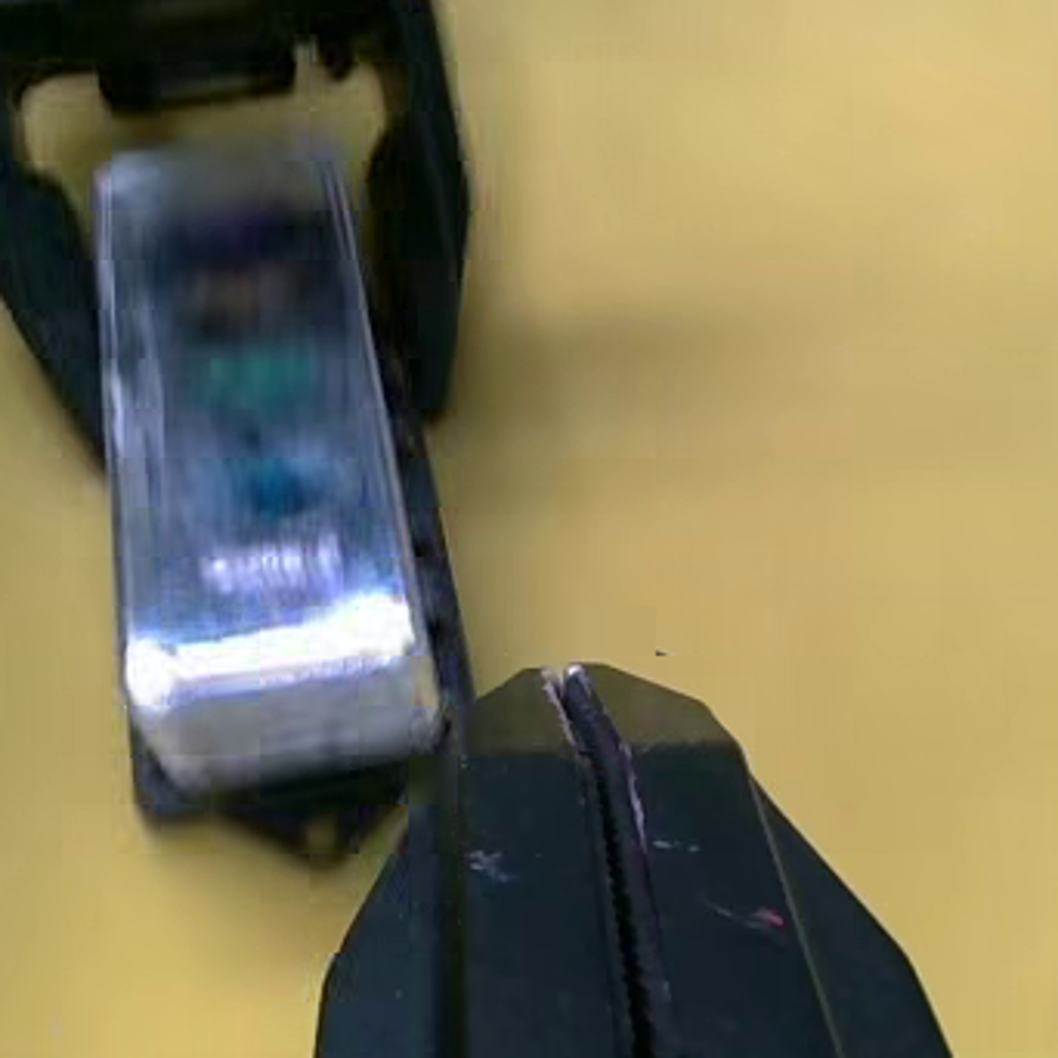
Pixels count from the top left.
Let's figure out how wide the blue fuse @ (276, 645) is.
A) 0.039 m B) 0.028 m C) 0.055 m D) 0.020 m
A) 0.039 m
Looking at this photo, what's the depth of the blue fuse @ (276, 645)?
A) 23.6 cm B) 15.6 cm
B) 15.6 cm
